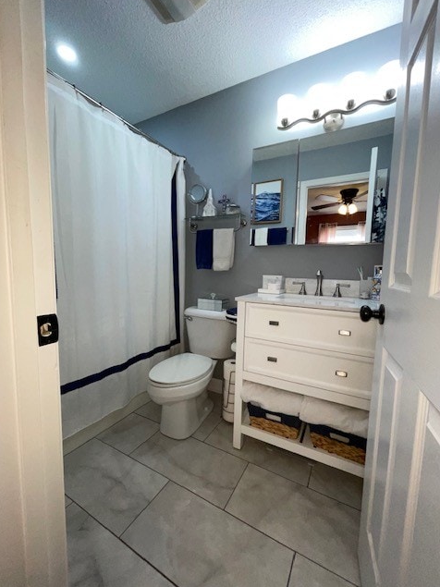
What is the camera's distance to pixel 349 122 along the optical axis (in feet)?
4.73

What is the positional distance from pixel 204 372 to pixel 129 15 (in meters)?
2.05

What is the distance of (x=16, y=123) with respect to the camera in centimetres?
45

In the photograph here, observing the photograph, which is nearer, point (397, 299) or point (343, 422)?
point (397, 299)

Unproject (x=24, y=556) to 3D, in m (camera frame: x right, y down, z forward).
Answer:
(-0.44, 0.59, 0.53)

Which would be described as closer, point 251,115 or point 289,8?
point 289,8

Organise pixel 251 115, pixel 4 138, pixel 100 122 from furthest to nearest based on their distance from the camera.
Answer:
pixel 251 115 → pixel 100 122 → pixel 4 138

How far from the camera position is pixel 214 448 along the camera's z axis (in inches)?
55.7

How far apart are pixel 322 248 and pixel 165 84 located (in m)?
1.65

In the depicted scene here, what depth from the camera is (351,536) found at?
97cm

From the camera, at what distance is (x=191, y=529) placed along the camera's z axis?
98 cm

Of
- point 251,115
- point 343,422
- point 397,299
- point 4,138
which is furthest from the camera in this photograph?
point 251,115

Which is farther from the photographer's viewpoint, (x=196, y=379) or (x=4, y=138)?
(x=196, y=379)

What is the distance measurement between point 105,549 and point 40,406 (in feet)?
2.75

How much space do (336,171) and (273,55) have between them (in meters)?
0.84

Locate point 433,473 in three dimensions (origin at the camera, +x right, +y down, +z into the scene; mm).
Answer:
(379, 319, 416)

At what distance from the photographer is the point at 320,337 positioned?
3.74 feet

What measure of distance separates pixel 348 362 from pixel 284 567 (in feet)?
2.65

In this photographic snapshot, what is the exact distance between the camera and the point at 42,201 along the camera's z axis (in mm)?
507

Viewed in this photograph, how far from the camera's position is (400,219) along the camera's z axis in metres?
0.66

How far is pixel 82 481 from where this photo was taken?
3.91 ft

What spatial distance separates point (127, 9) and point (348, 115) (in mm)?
1353

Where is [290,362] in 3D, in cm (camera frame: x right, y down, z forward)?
(37, 36, 122)
